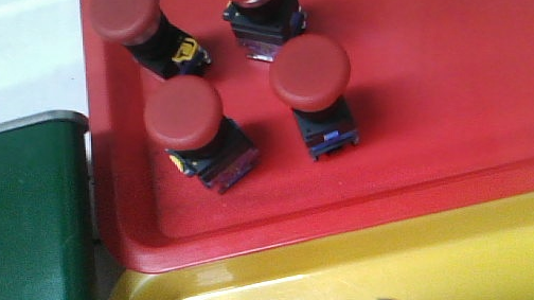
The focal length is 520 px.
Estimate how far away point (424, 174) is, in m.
0.296
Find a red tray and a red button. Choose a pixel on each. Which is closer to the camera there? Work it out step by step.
Red tray: at (492, 87), depth ≈ 30.6 cm
Red button: at (183, 111), depth ≈ 25.2 cm
Depths: 25.2 < 30.6
Closer: red button
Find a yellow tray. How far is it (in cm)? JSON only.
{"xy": [520, 281], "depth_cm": 27.8}
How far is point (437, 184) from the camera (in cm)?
26.9
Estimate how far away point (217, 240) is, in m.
0.275
